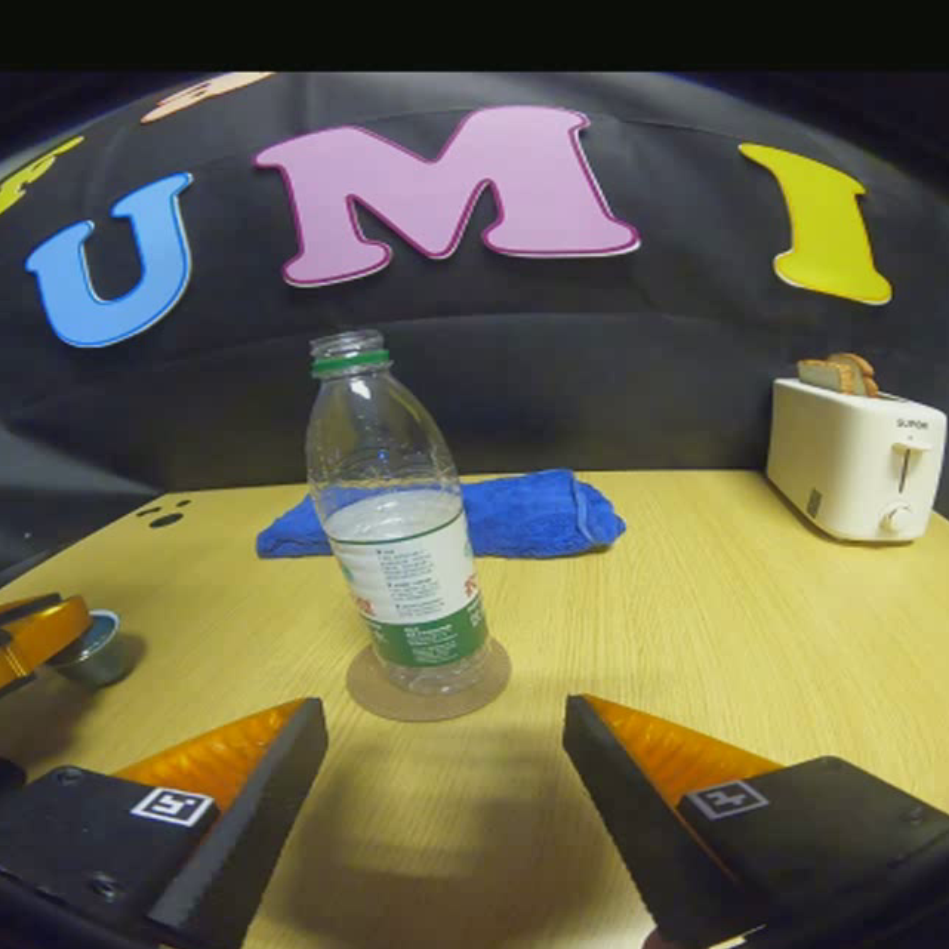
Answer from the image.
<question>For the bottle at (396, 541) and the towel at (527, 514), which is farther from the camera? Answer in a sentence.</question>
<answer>It's the towel.</answer>
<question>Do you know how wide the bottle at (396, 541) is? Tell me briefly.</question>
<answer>6.5 cm or so.</answer>
